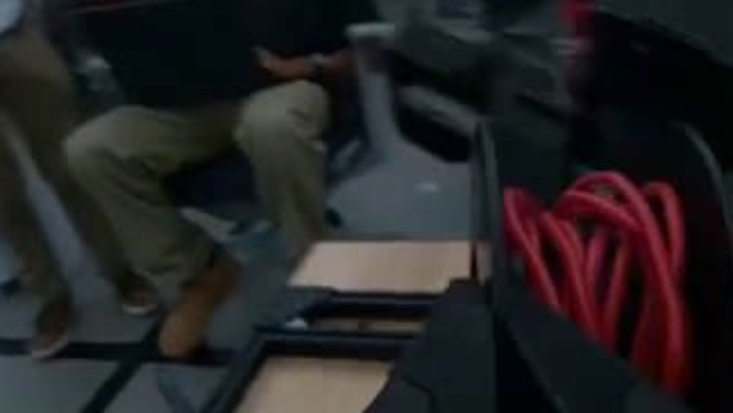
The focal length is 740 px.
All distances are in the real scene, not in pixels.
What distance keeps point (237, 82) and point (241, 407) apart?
1.086 m

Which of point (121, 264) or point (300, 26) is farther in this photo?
point (121, 264)

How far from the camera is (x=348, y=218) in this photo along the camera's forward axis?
7.917 feet

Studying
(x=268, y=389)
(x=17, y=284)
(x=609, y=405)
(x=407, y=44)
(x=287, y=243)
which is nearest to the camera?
(x=609, y=405)

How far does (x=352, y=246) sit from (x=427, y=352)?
73.0 cm

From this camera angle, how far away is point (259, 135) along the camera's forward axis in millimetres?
1497

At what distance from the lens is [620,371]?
75 mm

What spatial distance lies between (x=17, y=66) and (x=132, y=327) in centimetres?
77.4

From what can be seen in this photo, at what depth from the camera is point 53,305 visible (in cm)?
219.5

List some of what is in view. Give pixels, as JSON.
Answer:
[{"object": "coil", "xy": [616, 268]}]

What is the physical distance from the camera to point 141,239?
5.818 ft

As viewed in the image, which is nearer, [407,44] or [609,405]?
[609,405]

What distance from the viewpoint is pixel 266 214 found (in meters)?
1.731

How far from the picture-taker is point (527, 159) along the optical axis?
0.715 ft

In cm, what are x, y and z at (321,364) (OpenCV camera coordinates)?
(-3.9, 13.9, 65.8)

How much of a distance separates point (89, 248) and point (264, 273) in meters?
0.496

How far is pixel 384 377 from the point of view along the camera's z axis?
62.6 centimetres

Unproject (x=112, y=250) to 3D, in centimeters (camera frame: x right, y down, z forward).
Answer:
(-72.0, 12.5, 217.2)
